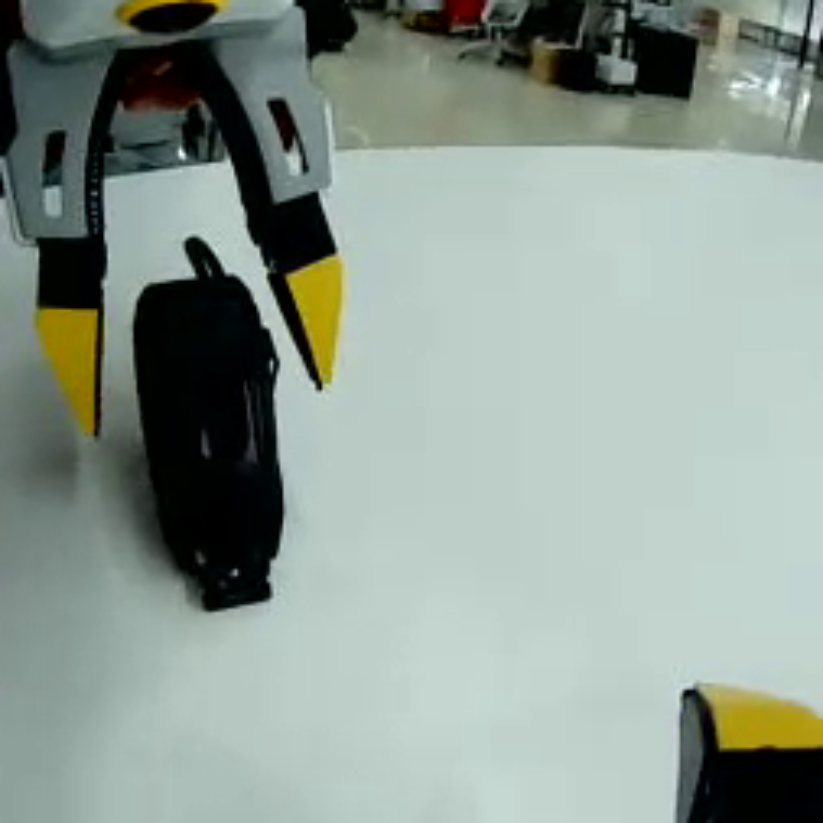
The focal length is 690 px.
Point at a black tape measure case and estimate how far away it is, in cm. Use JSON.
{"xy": [200, 339], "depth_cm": 21.4}
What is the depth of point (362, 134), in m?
3.035
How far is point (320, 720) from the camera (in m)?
0.191
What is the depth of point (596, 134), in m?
3.203
